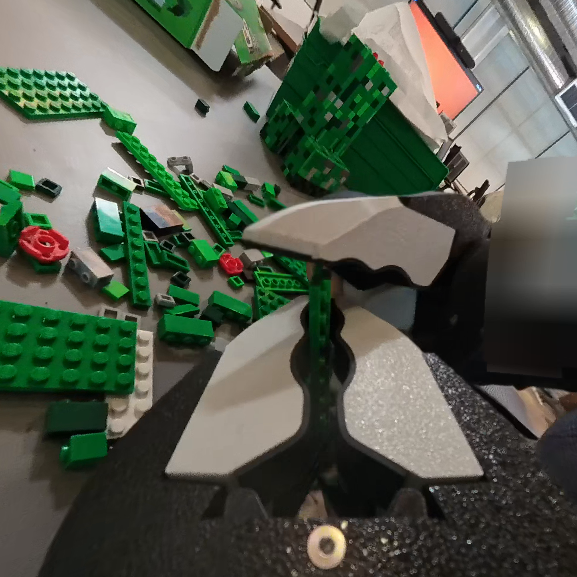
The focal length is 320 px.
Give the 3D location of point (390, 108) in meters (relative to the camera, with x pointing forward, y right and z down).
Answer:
(0.471, 0.146, -0.249)

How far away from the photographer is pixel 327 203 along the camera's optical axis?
4.03 inches

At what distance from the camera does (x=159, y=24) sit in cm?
44.1

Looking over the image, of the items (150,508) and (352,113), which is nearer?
(150,508)

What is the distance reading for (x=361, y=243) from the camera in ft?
0.34

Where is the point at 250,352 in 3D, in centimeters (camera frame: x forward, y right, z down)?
(9.5, -1.1, 1.9)

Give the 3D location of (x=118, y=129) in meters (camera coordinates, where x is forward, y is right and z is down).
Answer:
(0.245, -0.113, -0.105)

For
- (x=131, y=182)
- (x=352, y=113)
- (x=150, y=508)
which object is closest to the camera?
(x=150, y=508)

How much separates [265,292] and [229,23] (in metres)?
0.37

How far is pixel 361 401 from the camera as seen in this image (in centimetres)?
7.5

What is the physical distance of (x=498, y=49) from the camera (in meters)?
5.10

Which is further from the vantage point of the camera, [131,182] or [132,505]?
[131,182]

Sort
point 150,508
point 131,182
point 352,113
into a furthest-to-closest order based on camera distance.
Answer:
point 352,113, point 131,182, point 150,508

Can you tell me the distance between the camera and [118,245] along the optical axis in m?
0.18

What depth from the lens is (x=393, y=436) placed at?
2.58 inches

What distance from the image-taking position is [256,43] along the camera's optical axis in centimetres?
51.6

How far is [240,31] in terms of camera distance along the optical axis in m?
0.42

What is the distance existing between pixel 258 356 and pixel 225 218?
0.18 metres

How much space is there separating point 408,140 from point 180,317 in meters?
0.47

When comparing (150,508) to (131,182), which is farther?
(131,182)

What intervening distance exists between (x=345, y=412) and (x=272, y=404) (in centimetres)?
1.8

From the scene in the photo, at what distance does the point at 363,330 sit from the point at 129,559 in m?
0.08

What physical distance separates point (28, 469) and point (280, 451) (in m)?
0.09
